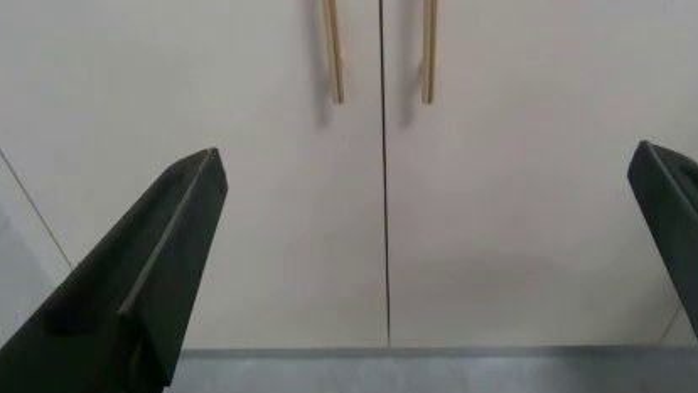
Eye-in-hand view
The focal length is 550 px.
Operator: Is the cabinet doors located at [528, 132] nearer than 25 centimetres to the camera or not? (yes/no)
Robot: No
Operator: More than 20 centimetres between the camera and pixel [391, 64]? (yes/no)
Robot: Yes
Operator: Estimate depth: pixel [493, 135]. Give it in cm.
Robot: 54.7 centimetres
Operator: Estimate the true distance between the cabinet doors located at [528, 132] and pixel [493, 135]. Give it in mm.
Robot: 36 millimetres
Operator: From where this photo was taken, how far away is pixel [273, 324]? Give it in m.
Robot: 0.782 metres
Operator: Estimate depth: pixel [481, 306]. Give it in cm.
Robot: 74.0 centimetres
